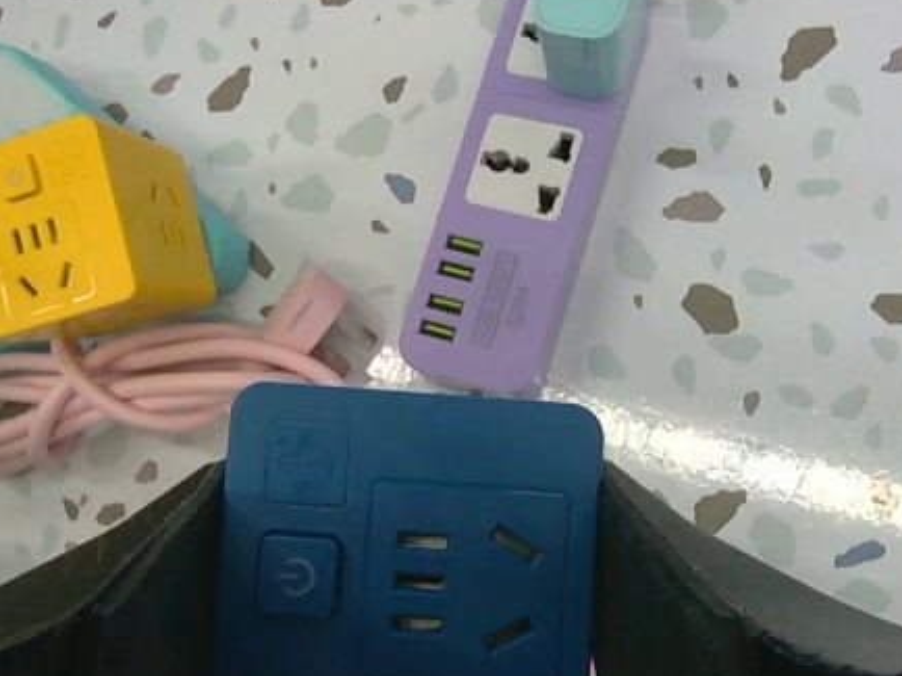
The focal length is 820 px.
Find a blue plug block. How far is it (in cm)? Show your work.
Location: (404, 600)
Endpoints: (221, 572), (590, 594)
Size in pixels = √((590 - 221)² + (594 - 572)²) = 370 px
Physical size ≈ 5.6 cm
Depth = focal length × physical size / size in pixels = 820 × 5.6 / 370 = 12.4 cm
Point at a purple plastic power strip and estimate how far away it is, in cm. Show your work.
Location: (495, 281)
Endpoints: (458, 159), (597, 201)
Size in pixels = √((597 - 458)² + (201 - 159)²) = 145 px
Physical size ≈ 5.1 cm
Depth = focal length × physical size / size in pixels = 820 × 5.1 / 145 = 28.8 cm
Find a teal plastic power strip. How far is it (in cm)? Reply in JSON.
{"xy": [11, 94], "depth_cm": 31.8}
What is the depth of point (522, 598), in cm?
12.2
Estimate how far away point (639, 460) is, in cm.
28.8
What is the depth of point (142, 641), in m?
0.097
